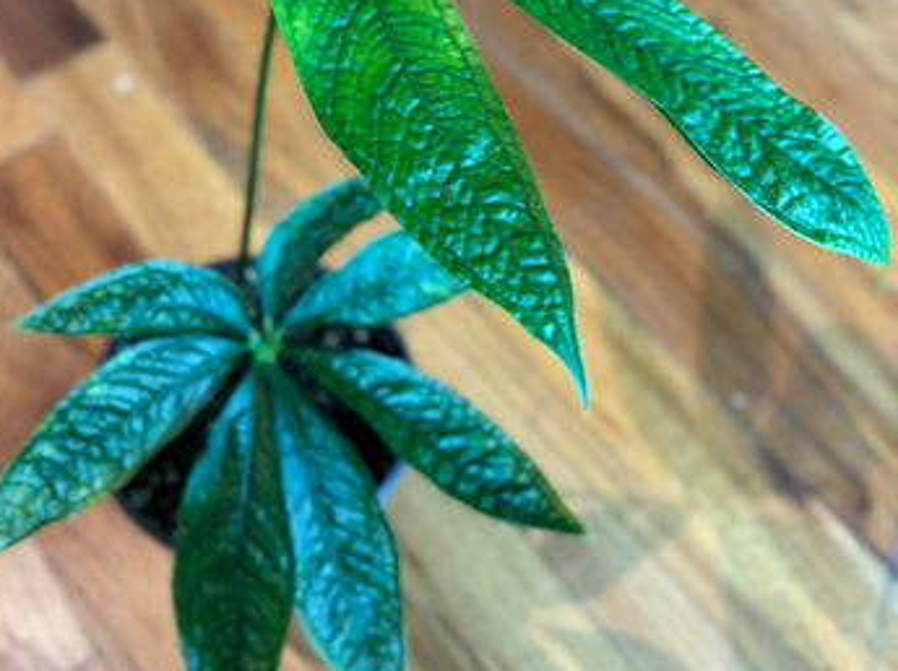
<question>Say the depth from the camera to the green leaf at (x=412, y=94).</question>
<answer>37.5 cm or so.</answer>
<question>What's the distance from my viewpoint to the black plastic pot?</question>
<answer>Its depth is about 60.0 cm.</answer>
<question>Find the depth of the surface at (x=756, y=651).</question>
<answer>Its depth is about 63.8 cm.</answer>
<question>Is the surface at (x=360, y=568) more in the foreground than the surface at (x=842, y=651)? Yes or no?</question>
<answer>Yes.</answer>
